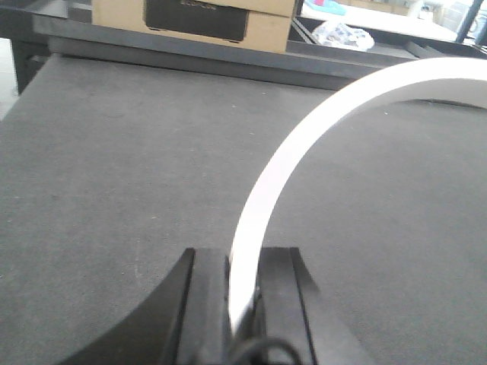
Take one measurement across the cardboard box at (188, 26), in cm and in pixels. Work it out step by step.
Real size: about 43.4 cm
Edges: (105, 26), (289, 26)
Apparent size = 289 - 105 = 184 px
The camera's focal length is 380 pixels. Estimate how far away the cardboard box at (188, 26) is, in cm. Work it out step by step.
Depth = focal length * real size / apparent size = 380 * 43.4 / 184 = 89.6 cm
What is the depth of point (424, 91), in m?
0.13
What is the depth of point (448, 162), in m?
0.79
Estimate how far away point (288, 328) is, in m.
0.08
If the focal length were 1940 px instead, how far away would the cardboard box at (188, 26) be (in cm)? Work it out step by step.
Depth = focal length * real size / apparent size = 1940 * 43.4 / 184 = 457.6 cm
